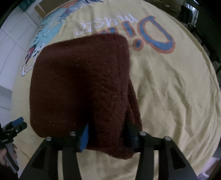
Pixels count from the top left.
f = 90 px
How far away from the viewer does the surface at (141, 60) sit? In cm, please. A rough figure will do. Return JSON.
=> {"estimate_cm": 18}
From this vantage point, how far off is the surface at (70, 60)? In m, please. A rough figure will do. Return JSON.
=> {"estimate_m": 0.13}
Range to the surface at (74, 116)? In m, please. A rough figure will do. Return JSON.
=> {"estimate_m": 0.12}
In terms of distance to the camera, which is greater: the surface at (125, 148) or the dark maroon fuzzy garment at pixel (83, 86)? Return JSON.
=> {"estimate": "dark maroon fuzzy garment at pixel (83, 86)"}
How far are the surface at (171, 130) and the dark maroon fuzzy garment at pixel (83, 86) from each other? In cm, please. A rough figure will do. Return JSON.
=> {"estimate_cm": 19}
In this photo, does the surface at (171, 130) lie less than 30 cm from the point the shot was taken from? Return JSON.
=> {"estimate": true}
